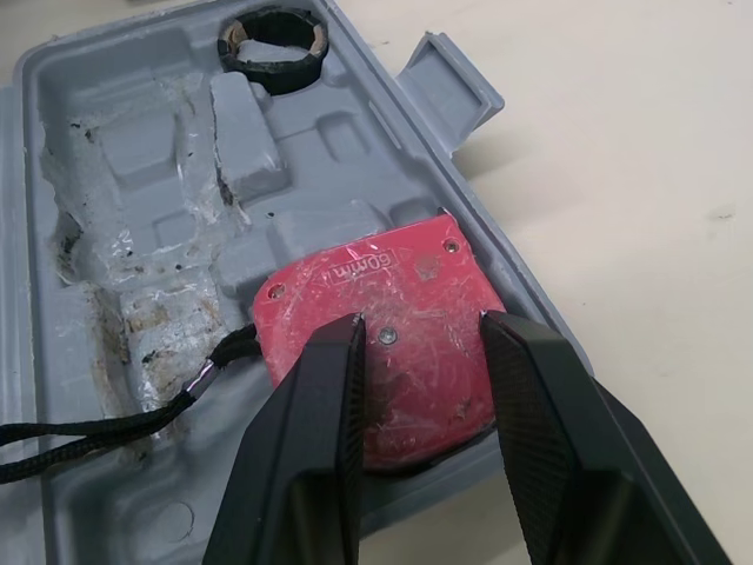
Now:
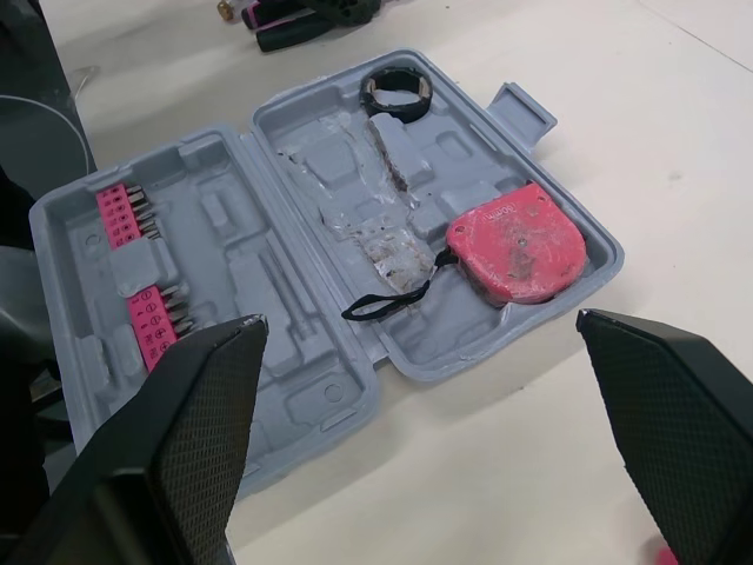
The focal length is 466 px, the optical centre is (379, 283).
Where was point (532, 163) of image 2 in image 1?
[451, 175]
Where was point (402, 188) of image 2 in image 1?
[228, 200]
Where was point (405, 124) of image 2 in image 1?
[273, 95]
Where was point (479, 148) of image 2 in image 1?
[378, 143]
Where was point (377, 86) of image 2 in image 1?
[249, 34]
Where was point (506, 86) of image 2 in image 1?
[429, 39]
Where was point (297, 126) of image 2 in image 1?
[119, 86]
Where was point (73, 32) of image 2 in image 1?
out of view
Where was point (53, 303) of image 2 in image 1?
out of view
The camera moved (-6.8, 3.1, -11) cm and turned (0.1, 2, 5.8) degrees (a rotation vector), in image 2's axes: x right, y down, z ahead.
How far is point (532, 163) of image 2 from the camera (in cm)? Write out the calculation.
Same point in image 1: (451, 175)
Lens distortion: small
Without the rotation = (451, 175) rotated by (-0.1, -2, -5.8) degrees = (423, 170)
Parallax in x = 423 − 532 = -109 px
Pixels from centre = 423 − 379 = 44 px
Depth = (focal length × move right − pixels from centre × move ahead) ÷ parallax = (466 × (-6.8) − 44 × (-11)) ÷ (-109) = (-3168.8 − (-484)) ÷ (-109) = -2684.8 ÷ (-109) = 24.6 cm
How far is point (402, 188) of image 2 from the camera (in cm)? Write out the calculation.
Same point in image 1: (228, 200)
Lens distortion: small
Without the rotation = (228, 200) rotated by (-0.1, -2, -5.8) degrees = (202, 217)
Parallax in x = 202 − 402 = -200 px
Pixels from centre = 202 − 379 = -177 px
Depth = (focal length × move right − pixels from centre × move ahead) ÷ parallax = (466 × (-6.8) − (-177) × (-11)) ÷ (-200) = (-3168.8 − 1947) ÷ (-200) = -5115.8 ÷ (-200) = 25.6 cm
